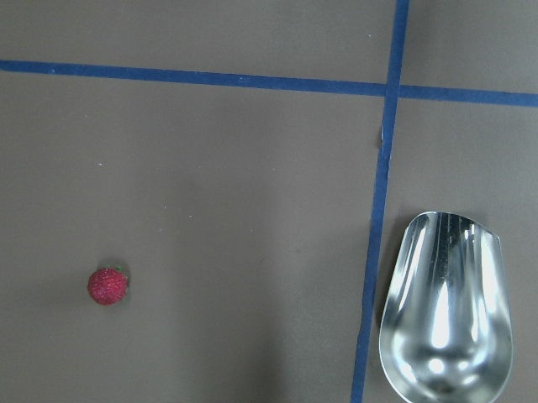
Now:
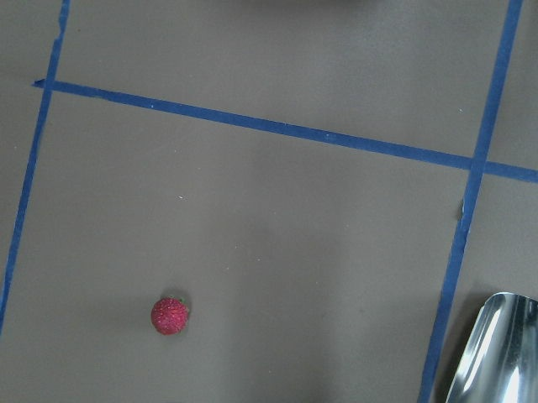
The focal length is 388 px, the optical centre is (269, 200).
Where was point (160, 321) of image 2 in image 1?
[95, 291]
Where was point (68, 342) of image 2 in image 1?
[10, 328]
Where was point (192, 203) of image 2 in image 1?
[113, 168]
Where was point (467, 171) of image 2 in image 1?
[383, 98]
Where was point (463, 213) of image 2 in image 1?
[383, 140]
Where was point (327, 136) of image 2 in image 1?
[240, 79]
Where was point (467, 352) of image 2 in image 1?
[398, 273]
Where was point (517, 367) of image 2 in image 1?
[446, 280]
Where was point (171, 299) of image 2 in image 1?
[106, 269]
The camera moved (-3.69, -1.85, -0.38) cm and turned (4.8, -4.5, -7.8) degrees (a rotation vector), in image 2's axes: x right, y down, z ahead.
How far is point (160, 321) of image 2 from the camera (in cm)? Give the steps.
Match in image 1: (95, 291)
Lens distortion: small
Without the rotation = (95, 291) rotated by (-4.8, 4.5, 7.8) degrees = (115, 300)
Parallax in x = 115 − 160 = -45 px
Pixels from centre = 115 − 269 = -154 px
Depth = (focal length × move right − pixels from centre × move ahead) ÷ parallax = (388 × (-3.69) − (-154) × (-0.38)) ÷ (-45) = (-1431.72 − 58.52) ÷ (-45) = -1490.24 ÷ (-45) = 33.1 cm
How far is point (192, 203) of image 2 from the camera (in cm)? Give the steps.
Match in image 1: (113, 168)
Lens distortion: small
Without the rotation = (113, 168) rotated by (-4.8, 4.5, 7.8) degrees = (151, 183)
Parallax in x = 151 − 192 = -41 px
Pixels from centre = 151 − 269 = -118 px
Depth = (focal length × move right − pixels from centre × move ahead) ÷ parallax = (388 × (-3.69) − (-118) × (-0.38)) ÷ (-41) = (-1431.72 − 44.84) ÷ (-41) = -1476.56 ÷ (-41) = 36.0 cm
